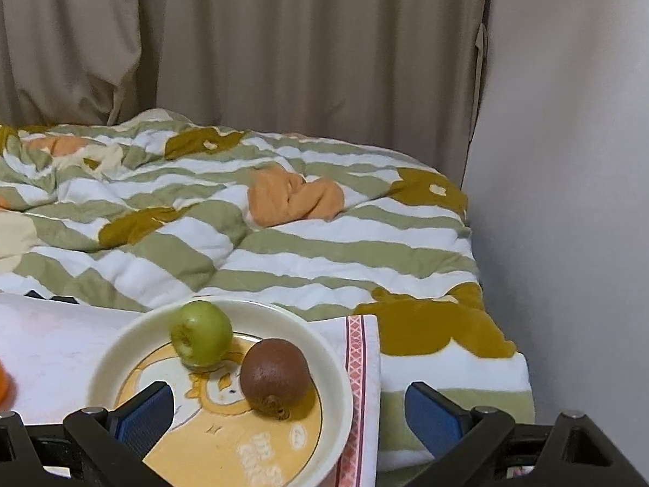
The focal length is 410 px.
Is the width of the green apple located at (200, 328) above 100 millimetres? Return a boolean.
False
Judging by the image, how wide do you think the kiwi is?
52 millimetres
Depth estimate for the kiwi, please.
Its depth is about 286 millimetres.
Can you tell how far the green apple located at (200, 328) is from the camera?
That's 305 millimetres.
